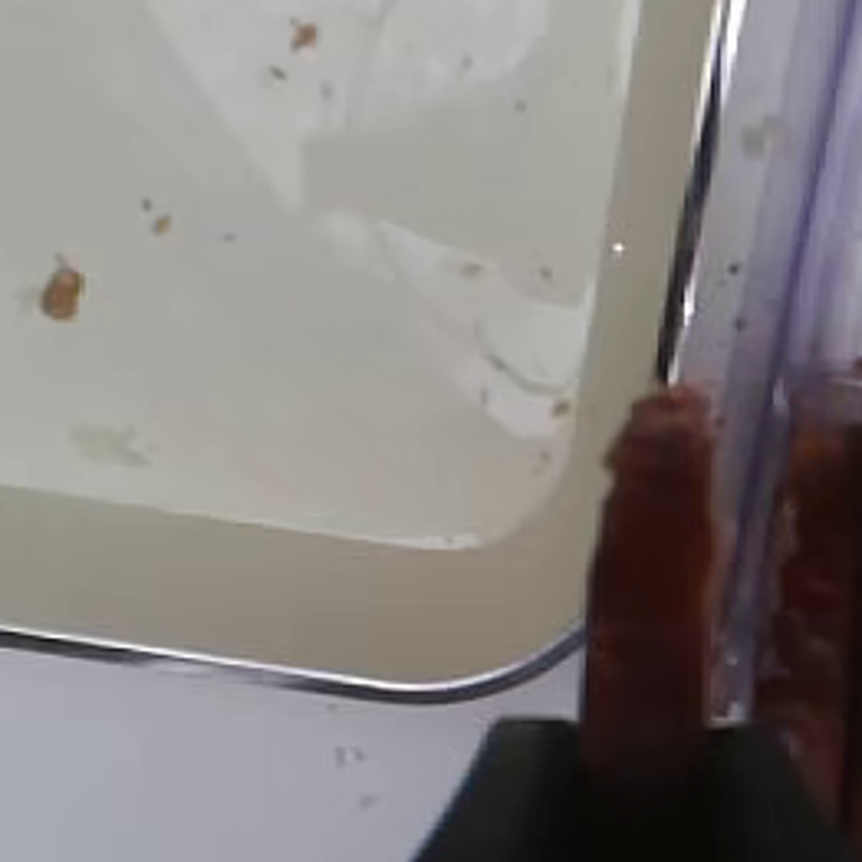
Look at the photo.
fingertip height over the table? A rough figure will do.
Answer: 10 centimetres.
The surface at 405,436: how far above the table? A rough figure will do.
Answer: 0 centimetres.
